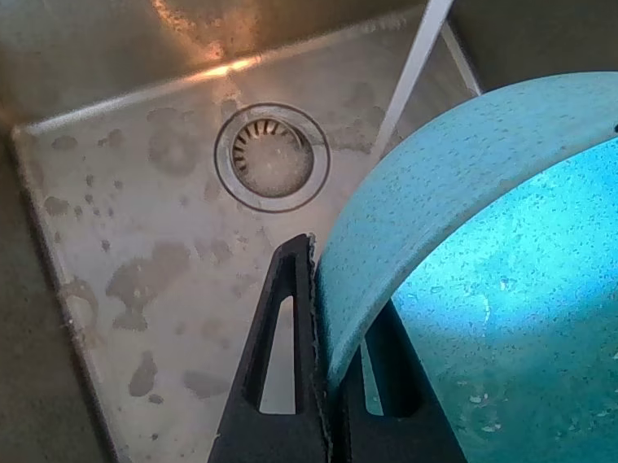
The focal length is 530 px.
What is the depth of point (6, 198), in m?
0.436
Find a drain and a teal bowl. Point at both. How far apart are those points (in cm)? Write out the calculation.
Drain: at (271, 144), depth ≈ 54.0 cm
Teal bowl: at (560, 229), depth ≈ 13.7 cm
Gap across the image ≈ 14.1 cm
Depth gap = 54.0 - 13.7 = 40.3 cm
Distance = sqrt(gap across the image^2 + depth gap^2) = sqrt(14.1^2 + 40.3^2) = 42.7 cm
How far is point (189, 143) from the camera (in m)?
0.529
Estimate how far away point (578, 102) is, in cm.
8.6
